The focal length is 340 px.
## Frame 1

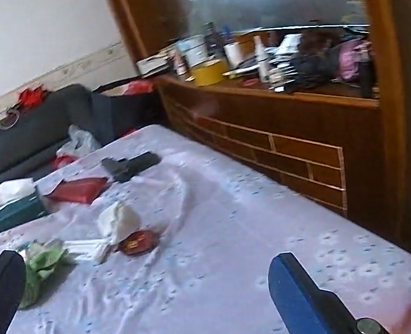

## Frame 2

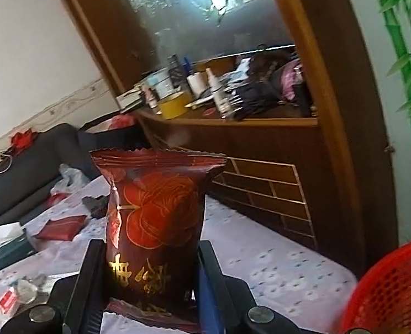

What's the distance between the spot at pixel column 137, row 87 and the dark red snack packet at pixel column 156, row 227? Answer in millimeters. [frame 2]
1357 mm
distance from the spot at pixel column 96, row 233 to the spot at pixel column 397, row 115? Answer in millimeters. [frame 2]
700 mm
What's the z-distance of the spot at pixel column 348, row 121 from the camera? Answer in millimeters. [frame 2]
559 mm
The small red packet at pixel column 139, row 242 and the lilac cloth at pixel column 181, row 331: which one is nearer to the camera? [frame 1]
The lilac cloth
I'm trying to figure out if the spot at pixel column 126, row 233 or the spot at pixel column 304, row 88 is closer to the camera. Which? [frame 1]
The spot at pixel column 126, row 233
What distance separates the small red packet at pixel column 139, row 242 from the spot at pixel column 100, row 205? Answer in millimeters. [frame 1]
231 mm
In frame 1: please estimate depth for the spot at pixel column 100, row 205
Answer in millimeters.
692 mm
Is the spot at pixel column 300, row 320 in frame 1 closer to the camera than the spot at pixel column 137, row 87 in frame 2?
Yep
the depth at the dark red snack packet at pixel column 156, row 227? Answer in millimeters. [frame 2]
107 mm
